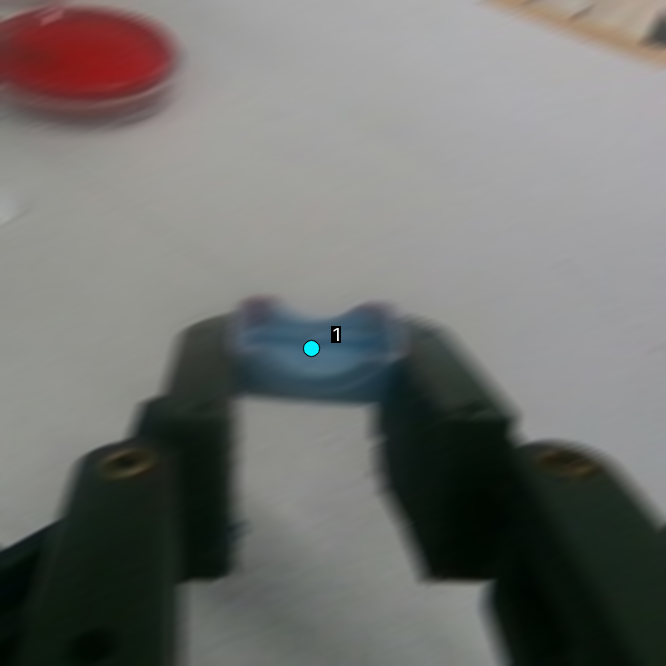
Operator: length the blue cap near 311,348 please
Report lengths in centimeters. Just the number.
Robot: 2.3
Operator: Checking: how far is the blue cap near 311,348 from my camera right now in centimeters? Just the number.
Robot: 8.3
